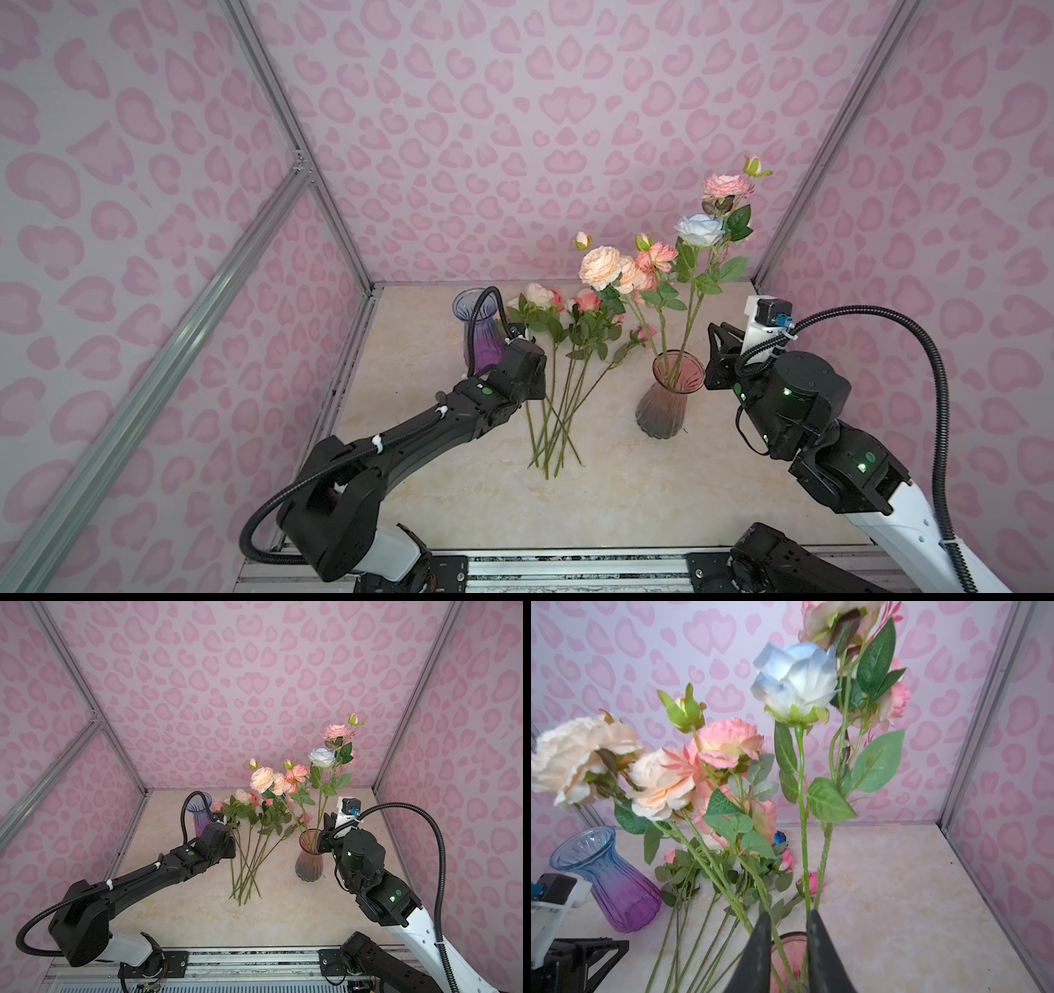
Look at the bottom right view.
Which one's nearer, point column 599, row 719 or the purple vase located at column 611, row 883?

point column 599, row 719

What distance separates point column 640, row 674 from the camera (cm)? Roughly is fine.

53 cm

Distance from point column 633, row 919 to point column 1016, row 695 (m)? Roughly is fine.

0.91 m

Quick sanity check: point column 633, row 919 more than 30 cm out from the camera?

yes

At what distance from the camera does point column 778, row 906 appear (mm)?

467 mm

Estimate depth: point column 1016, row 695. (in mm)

451 mm

